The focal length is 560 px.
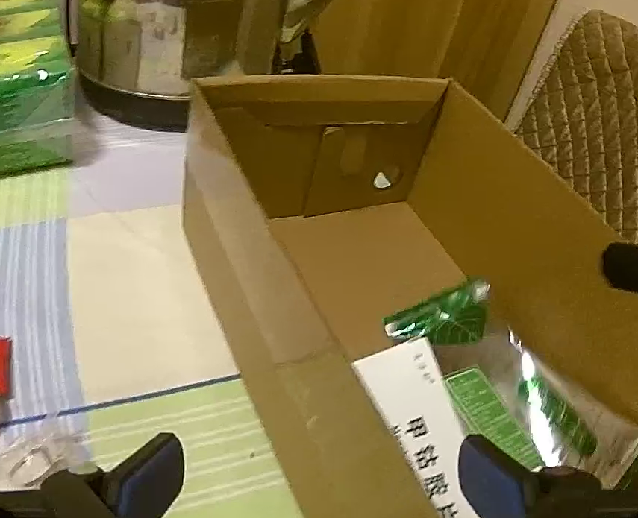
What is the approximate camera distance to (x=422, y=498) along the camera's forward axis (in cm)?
16.3

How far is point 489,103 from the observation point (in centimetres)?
94.1

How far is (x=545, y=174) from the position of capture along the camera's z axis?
358 millimetres

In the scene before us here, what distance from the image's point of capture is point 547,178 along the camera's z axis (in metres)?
0.36

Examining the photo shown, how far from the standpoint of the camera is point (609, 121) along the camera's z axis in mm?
720

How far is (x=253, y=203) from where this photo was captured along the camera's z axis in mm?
258

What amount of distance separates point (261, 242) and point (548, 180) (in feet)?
0.70

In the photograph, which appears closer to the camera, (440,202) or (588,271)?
(588,271)

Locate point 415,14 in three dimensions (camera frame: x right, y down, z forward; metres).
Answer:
(0.138, -0.359, 0.749)

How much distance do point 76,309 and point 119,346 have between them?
4.4 cm

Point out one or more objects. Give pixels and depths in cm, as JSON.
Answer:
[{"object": "steel kettle", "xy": [192, 6], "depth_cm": 47.3}]

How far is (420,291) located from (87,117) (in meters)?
0.37

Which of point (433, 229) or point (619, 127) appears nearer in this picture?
point (433, 229)

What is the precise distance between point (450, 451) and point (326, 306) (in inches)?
6.95

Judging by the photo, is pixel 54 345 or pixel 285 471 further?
pixel 54 345

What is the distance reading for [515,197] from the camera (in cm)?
38.9

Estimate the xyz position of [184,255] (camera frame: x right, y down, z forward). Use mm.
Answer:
(-100, -4, 407)

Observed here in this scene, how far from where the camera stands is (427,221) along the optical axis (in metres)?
0.49
